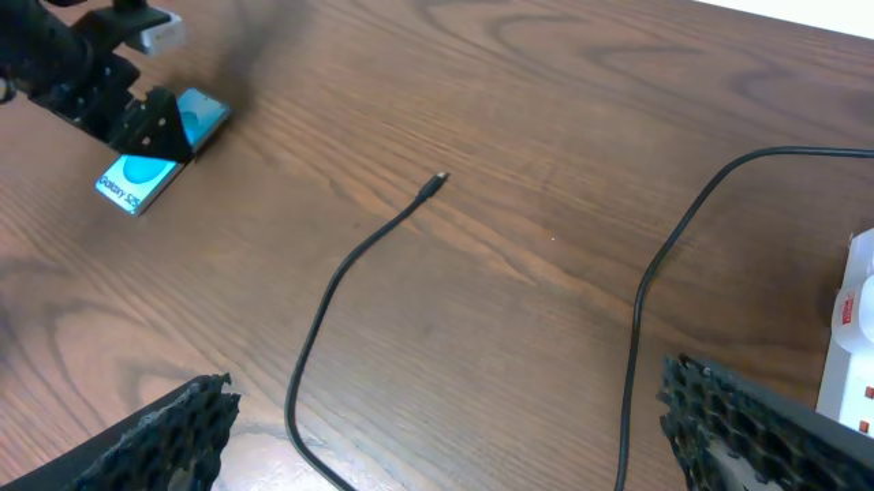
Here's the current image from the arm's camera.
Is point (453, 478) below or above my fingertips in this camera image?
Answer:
below
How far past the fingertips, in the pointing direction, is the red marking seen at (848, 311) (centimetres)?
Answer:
16.3
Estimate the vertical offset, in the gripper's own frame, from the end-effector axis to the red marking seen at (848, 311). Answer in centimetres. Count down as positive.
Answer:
8.2
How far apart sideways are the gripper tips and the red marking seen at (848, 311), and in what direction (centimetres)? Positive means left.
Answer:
-25.9
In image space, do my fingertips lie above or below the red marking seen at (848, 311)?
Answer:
below
